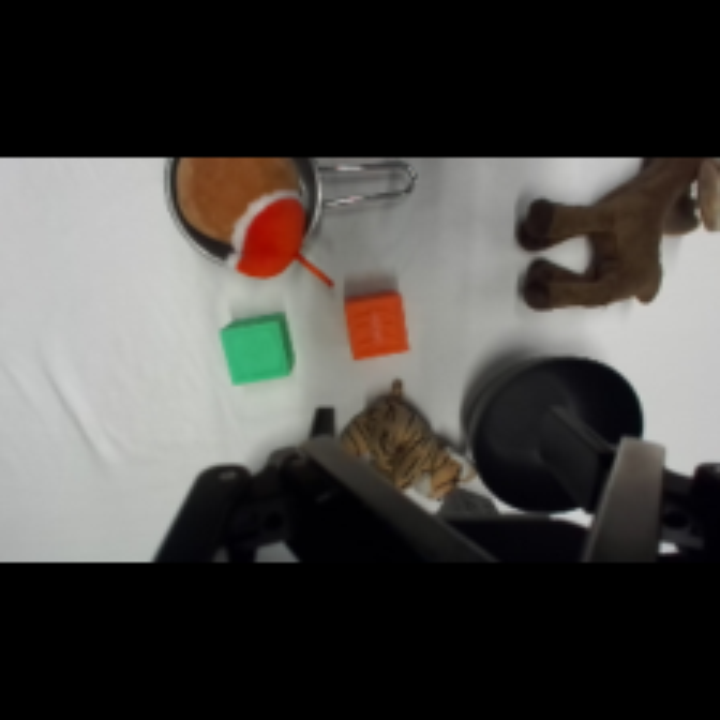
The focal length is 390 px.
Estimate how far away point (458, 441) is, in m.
0.459
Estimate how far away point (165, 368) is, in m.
0.419
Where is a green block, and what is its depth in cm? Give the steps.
Position in the image: (261, 348)
Endpoints: (252, 319), (264, 379)
Apparent size = sqrt((264 - 252)^2 + (379 - 319)^2) = 61 px
True size ≈ 5.8 cm
Distance = focal length * true size / apparent size = 390 * 5.8 / 61 = 37.1 cm
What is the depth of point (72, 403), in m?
0.423
